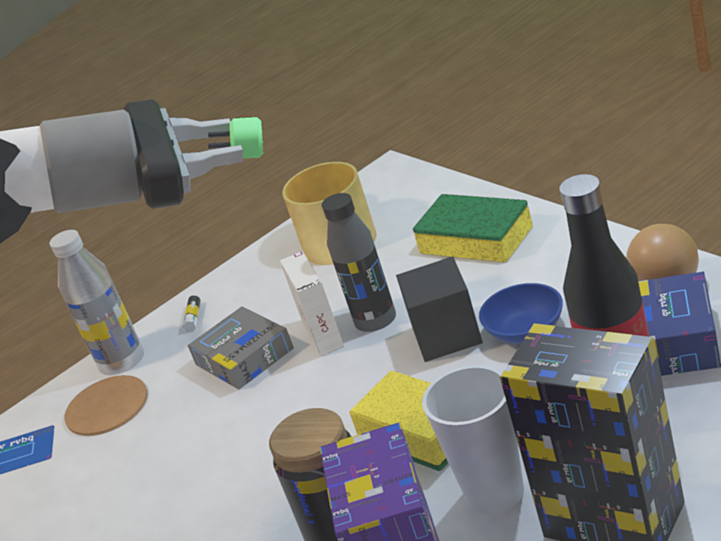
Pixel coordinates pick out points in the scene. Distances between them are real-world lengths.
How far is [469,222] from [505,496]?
39.3cm

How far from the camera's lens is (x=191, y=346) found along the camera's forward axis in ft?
4.394

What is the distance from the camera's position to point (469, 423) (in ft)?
3.287

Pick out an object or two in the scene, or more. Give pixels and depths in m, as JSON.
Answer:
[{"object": "box", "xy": [594, 434], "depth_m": 0.931}]

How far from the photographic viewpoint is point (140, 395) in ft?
4.376

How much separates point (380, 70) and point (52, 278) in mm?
1009

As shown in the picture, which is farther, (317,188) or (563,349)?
(317,188)

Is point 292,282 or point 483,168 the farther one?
point 483,168

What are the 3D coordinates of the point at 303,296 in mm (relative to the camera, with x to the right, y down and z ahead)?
(-55, 25, 1272)

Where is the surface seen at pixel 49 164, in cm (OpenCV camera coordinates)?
(-23.5, -8.0, 99.5)

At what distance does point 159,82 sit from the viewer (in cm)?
371.5

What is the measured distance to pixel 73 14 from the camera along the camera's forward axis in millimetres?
4397

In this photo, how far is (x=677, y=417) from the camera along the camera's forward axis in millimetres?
1103

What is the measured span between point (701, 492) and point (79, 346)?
1.860 m

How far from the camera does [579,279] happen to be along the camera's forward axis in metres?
1.029

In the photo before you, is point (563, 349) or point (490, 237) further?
point (490, 237)

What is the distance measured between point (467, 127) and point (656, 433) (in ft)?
6.871

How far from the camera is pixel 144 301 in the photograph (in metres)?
2.760
